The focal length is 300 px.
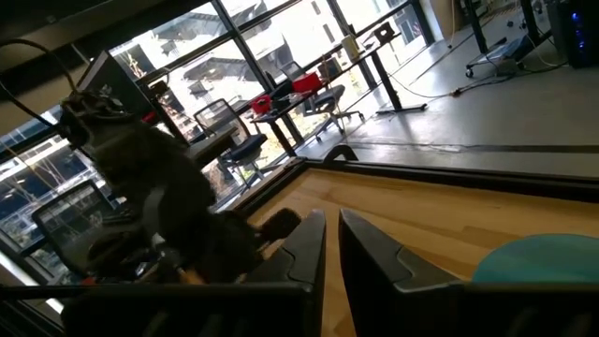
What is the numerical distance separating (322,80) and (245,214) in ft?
7.807

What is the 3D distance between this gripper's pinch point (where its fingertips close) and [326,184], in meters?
0.626

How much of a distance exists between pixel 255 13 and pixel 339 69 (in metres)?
1.619

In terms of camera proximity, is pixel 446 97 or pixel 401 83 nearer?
pixel 446 97

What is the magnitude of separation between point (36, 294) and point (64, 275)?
3.633m

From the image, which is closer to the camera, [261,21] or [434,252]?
[434,252]

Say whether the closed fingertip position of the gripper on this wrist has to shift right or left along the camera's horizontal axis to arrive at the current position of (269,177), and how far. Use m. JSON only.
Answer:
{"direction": "left", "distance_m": 0.122}

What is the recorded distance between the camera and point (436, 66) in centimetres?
453.2

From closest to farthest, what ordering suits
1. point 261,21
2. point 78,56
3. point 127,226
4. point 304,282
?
point 304,282 → point 127,226 → point 78,56 → point 261,21

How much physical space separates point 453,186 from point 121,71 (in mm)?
1295

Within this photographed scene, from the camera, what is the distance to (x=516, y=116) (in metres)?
2.381

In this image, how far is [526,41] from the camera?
3.123m

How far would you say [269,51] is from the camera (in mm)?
4025

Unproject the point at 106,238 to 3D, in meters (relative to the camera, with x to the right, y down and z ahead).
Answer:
(-0.709, 0.246, 1.075)

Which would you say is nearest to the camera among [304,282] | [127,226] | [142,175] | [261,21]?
[304,282]

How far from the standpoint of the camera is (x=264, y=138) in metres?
3.480

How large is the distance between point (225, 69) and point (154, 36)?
857mm

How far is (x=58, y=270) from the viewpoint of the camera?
3.366 meters

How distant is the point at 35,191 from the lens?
3.259 meters

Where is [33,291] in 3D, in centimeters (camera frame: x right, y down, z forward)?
(-55.5, 25.0, 61.5)

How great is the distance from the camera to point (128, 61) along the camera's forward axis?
3410 mm

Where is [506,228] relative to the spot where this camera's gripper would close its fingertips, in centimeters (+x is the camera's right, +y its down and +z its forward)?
(22.8, 5.2, 24.7)

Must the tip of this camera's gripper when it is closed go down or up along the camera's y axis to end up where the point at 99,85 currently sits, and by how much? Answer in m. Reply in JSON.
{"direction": "up", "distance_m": 0.381}

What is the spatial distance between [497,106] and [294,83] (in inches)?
73.33

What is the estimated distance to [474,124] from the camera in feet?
8.601

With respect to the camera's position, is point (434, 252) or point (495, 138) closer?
point (434, 252)

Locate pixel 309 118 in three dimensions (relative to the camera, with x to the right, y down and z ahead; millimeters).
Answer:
(63, -693, 4149)
